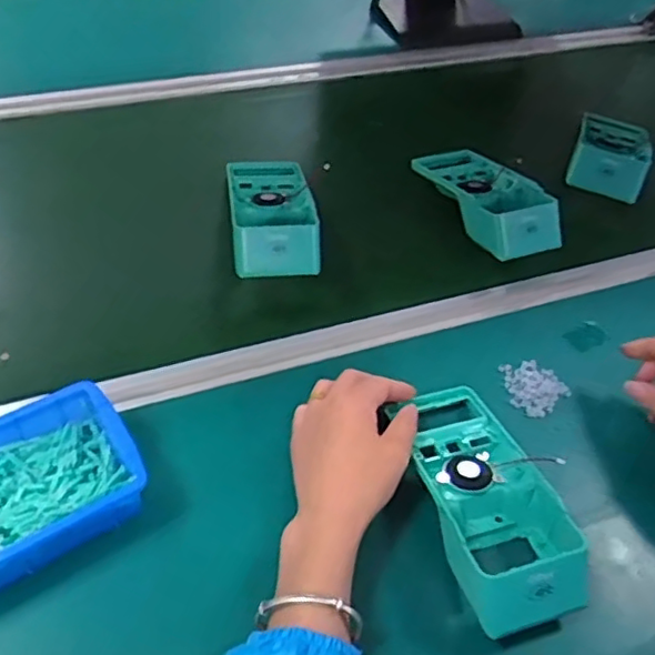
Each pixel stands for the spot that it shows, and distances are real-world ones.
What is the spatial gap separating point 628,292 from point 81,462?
0.518m

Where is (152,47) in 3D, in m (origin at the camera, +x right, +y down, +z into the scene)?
(-0.285, -0.457, 1.100)

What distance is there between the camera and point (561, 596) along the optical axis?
1.408 ft

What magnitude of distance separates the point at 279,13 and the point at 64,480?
80.0 centimetres

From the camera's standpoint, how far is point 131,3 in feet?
3.488

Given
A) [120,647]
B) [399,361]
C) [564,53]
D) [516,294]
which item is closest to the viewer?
[120,647]

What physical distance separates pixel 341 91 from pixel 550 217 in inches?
15.11

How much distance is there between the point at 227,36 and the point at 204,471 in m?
0.787

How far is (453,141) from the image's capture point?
106.5 centimetres

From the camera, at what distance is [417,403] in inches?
21.56

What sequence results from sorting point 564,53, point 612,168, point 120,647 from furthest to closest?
point 564,53, point 612,168, point 120,647

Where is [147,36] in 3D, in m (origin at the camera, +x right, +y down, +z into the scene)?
(-0.291, -0.470, 1.089)

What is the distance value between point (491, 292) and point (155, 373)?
322 millimetres

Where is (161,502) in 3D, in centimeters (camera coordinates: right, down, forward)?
(-12.1, 12.7, 49.2)

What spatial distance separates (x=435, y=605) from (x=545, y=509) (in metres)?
0.104

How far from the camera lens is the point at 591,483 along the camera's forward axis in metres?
0.514

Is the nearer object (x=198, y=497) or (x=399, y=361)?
(x=198, y=497)

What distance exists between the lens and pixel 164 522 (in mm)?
485

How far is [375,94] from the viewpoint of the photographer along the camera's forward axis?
3.072 ft

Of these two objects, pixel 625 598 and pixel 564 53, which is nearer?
pixel 625 598

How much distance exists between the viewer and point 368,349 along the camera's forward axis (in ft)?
1.916

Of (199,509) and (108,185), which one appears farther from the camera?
(108,185)

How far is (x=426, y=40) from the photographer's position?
96.9 centimetres
